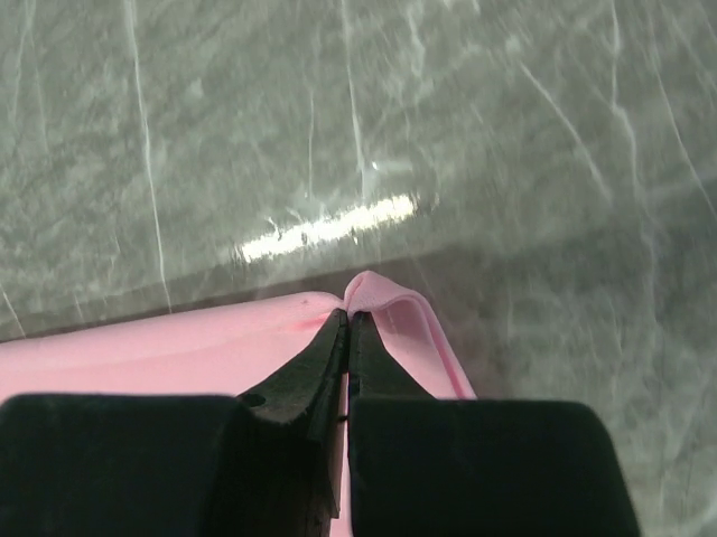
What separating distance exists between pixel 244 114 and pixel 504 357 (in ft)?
0.505

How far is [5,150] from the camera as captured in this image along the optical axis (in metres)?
0.263

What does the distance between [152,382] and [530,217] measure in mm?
220

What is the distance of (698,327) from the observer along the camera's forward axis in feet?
0.490

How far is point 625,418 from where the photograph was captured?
0.538 feet

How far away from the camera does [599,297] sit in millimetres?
159

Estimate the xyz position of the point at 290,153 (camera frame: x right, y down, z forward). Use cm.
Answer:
(-3.4, -4.9, 19.3)

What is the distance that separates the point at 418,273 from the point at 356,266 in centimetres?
2.8

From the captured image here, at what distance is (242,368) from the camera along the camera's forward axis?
0.728 ft

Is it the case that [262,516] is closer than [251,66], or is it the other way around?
[262,516]

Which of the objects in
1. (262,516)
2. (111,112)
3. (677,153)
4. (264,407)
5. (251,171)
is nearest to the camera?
(262,516)

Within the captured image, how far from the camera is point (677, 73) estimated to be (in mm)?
138

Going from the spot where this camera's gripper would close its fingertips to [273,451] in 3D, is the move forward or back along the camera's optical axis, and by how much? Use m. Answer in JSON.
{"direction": "back", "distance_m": 0.103}

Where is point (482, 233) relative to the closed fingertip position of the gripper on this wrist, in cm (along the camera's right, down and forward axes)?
(5.0, -3.1, 2.1)

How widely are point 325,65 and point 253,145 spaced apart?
0.048 meters

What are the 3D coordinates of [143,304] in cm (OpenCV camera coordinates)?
(-12.5, 2.2, 24.5)

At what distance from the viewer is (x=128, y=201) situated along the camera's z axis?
0.234 meters

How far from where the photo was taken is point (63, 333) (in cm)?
27.8

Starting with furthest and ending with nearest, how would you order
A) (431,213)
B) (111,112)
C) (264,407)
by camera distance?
(111,112), (431,213), (264,407)

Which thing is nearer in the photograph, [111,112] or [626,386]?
[626,386]

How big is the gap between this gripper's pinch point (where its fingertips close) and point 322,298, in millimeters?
53

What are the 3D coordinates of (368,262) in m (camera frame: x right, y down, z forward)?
(0.000, -0.002, 0.190)

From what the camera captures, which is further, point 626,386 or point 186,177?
point 186,177

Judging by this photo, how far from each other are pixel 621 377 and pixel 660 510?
2.16 inches

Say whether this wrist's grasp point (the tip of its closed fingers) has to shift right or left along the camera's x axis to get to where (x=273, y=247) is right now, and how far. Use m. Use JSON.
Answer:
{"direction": "left", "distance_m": 0.038}

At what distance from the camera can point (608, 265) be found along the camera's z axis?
156mm

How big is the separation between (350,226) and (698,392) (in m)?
0.143
